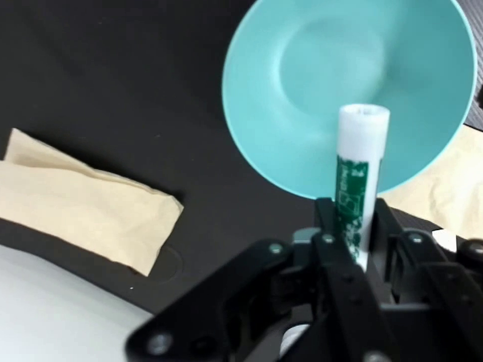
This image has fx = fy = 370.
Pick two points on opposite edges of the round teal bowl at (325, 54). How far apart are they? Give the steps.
True span ~ 17.8 cm
Edges: (222, 99), (471, 99)
Apparent span = 471 - 222 = 249 px
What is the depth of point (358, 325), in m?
0.08
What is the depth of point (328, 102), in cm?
32.1
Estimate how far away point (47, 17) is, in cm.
27.2
